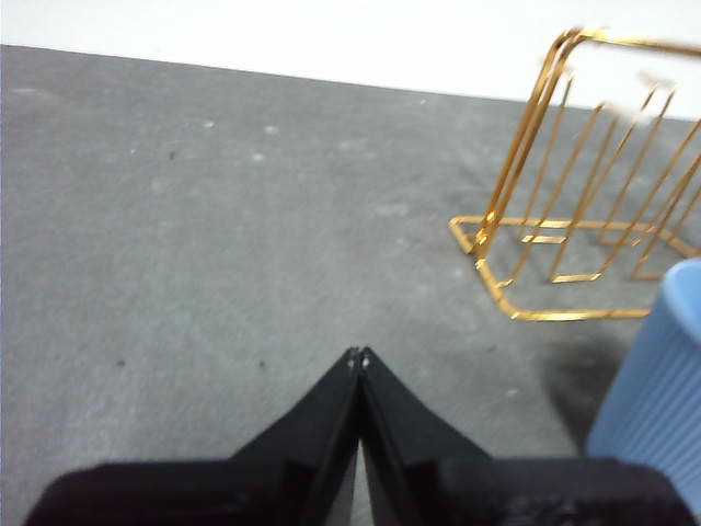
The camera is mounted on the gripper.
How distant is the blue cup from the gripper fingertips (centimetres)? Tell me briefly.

15.7 centimeters from the fingertips.

